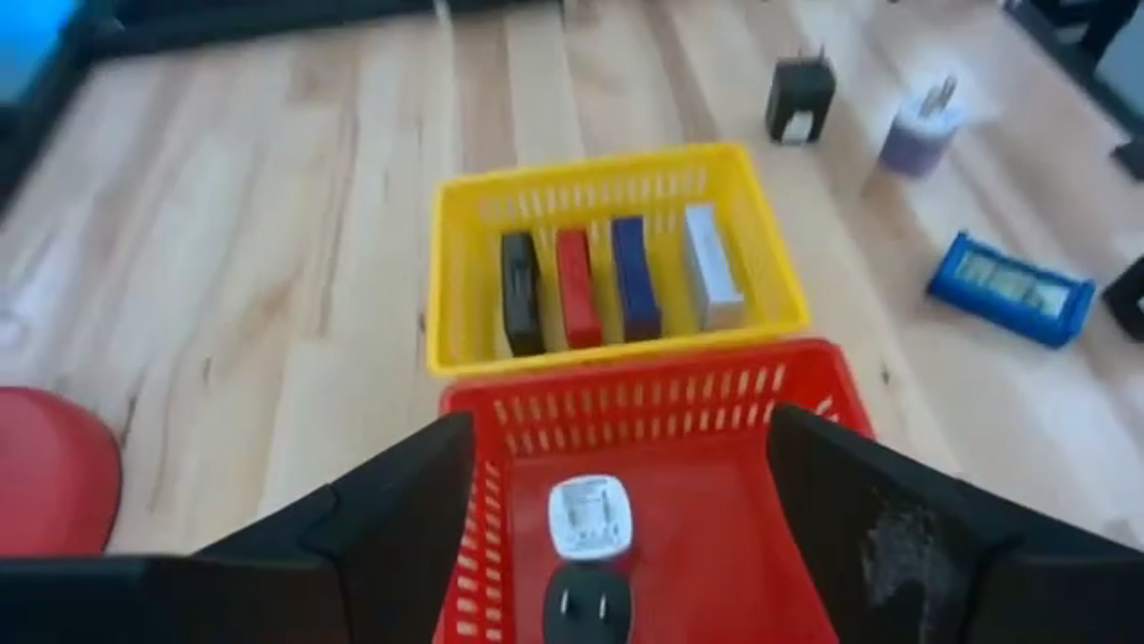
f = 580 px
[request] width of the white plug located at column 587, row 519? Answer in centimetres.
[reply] roughly 3.0 centimetres
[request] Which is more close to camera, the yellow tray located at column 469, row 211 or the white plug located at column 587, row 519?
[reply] the white plug
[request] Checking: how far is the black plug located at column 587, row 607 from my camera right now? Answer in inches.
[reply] roughly 7.7 inches
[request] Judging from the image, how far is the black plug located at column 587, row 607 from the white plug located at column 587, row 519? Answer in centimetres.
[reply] roughly 2.9 centimetres
